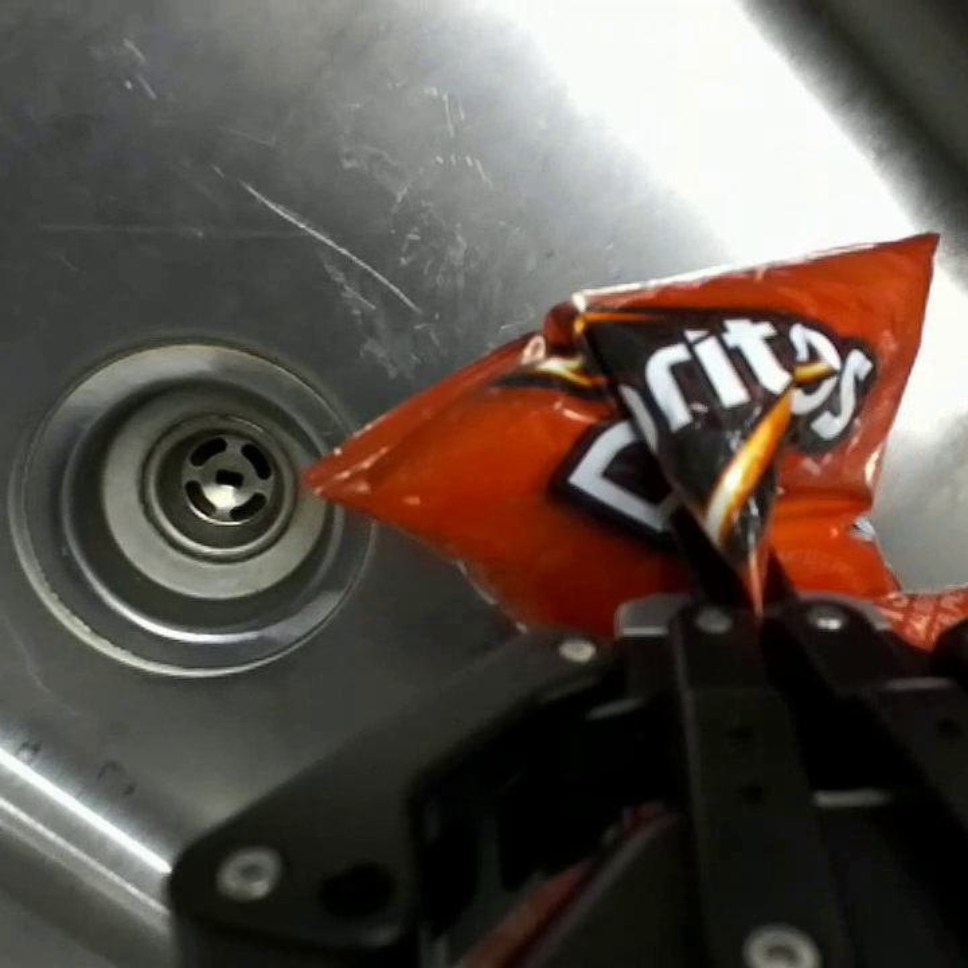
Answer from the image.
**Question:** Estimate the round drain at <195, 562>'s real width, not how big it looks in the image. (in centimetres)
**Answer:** 11.3 centimetres

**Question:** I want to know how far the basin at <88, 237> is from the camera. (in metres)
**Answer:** 0.307 metres

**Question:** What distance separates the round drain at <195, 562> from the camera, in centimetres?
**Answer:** 35.9 centimetres

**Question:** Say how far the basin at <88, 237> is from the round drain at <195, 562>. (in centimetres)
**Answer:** 12.0 centimetres

